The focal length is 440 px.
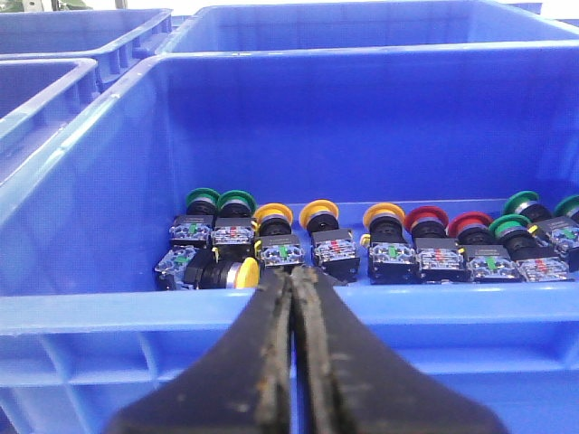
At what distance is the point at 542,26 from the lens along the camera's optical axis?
50.0 cm

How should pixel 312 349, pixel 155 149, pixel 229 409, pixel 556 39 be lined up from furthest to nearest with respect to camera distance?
pixel 556 39
pixel 155 149
pixel 312 349
pixel 229 409

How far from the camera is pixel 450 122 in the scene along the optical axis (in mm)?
434

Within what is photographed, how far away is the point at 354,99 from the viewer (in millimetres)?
421

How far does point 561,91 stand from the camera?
0.420 m

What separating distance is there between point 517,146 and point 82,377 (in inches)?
17.09

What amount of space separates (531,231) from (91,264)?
1.156 ft

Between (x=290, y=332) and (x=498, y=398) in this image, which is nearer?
(x=290, y=332)

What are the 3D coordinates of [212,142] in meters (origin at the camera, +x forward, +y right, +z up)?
(0.439, -0.077, 0.054)

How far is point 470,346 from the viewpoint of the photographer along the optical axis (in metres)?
0.153

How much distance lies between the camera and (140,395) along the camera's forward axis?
167 millimetres

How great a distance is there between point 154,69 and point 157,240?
0.147m

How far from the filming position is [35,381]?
0.152 meters

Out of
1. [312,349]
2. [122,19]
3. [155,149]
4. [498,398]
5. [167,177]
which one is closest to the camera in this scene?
[312,349]

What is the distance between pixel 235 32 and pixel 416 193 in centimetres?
39.4

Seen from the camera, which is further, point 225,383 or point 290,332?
point 290,332

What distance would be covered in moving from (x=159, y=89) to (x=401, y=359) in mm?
364

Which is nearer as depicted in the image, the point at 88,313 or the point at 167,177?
the point at 88,313

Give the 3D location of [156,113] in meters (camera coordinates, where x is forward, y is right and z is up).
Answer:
(0.382, -0.115, 0.072)

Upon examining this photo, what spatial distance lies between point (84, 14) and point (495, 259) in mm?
660

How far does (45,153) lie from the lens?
22.9 centimetres

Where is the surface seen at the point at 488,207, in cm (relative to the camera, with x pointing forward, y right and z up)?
(46.4, 20.7, -1.1)

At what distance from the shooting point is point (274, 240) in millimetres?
381
